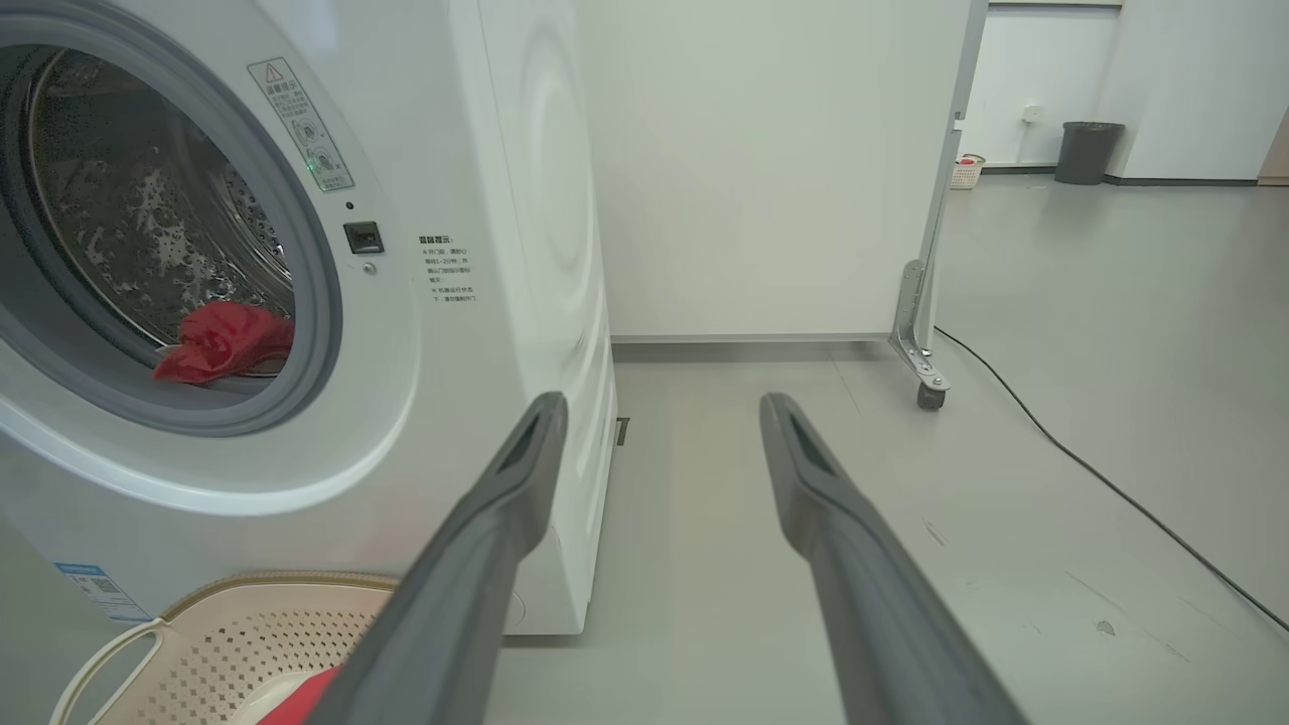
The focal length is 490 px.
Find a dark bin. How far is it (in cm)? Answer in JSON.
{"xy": [1090, 139], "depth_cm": 262.0}
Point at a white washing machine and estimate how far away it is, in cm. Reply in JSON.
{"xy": [306, 159], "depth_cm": 29.6}
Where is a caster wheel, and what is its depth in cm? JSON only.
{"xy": [928, 396], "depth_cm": 86.6}
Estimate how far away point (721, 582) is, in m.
0.61
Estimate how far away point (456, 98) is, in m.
0.27
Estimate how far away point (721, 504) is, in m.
0.72
